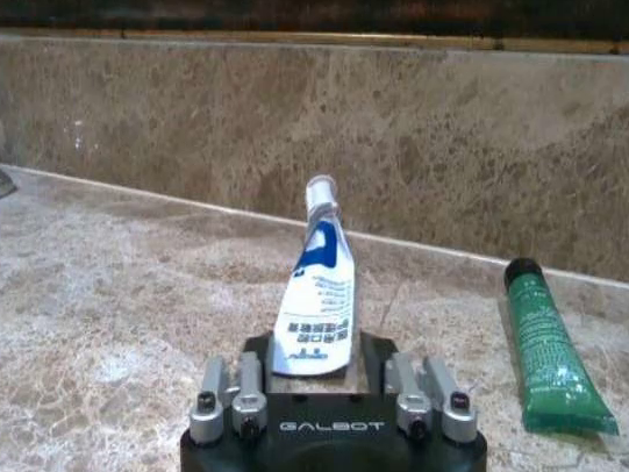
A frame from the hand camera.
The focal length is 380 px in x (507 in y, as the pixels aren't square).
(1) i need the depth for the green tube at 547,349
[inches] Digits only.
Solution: 8.1
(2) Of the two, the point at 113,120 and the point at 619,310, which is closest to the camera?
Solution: point at 619,310
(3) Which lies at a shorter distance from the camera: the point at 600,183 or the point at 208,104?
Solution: point at 600,183
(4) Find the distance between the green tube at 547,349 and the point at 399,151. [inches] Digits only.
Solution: 6.3
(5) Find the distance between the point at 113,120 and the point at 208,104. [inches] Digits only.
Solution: 4.9
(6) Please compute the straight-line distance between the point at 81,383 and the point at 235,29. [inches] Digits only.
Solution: 9.8
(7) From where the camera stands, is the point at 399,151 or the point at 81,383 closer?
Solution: point at 81,383
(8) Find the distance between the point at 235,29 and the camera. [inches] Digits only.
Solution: 13.4
